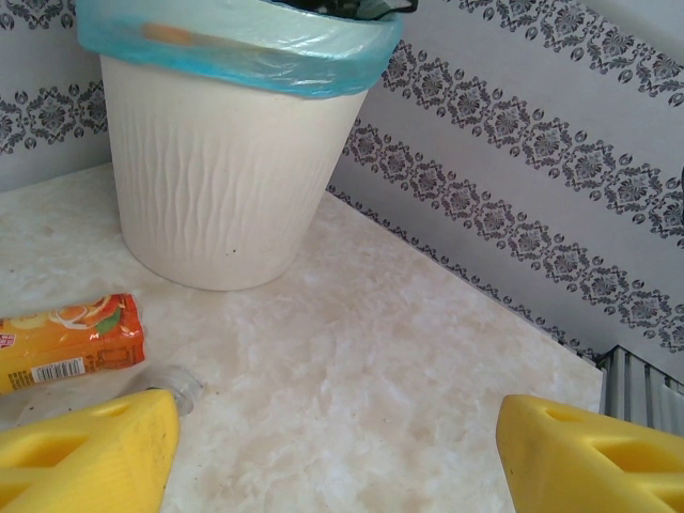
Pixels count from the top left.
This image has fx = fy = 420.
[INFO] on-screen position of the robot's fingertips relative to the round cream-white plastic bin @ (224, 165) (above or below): Below
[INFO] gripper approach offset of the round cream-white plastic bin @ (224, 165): 29.0 centimeters
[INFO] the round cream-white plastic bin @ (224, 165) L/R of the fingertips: Left
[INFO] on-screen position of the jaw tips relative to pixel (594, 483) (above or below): Above
